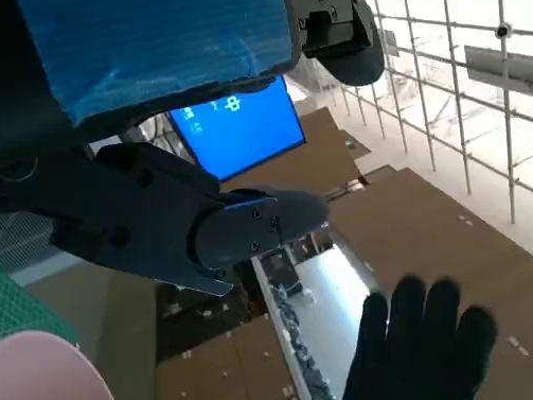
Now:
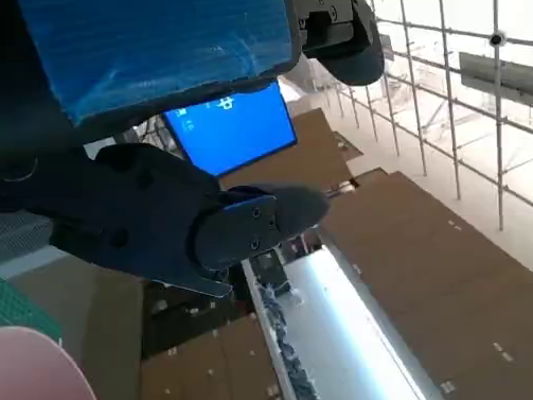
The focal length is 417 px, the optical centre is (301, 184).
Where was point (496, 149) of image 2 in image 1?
[506, 142]
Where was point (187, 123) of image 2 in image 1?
[195, 126]
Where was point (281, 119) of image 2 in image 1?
[289, 119]
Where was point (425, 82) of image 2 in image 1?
[431, 77]
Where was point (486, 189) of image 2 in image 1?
[497, 183]
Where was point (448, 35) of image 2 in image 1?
[453, 29]
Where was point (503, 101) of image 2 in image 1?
[511, 93]
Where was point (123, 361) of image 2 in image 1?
[138, 365]
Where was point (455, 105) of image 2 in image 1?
[462, 99]
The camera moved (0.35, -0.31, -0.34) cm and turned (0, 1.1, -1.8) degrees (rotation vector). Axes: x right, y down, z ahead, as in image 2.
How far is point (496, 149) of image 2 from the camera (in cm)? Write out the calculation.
Same point in image 1: (506, 142)
Lens distortion: small
Corrected for the turn = (506, 142) rotated by (0, -1.1, 1.8) degrees = (497, 149)
Shift in x = 497 - 496 = 1 px, too small to triangulate
Depth ≈ 349.6 cm
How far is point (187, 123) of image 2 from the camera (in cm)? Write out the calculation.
Same point in image 1: (195, 126)
Lens distortion: small
Corrected for the turn = (195, 126) rotated by (0, -1.1, 1.8) degrees = (188, 122)
Shift in x = 188 - 187 = 1 px, too small to triangulate
Depth ≈ 124.6 cm
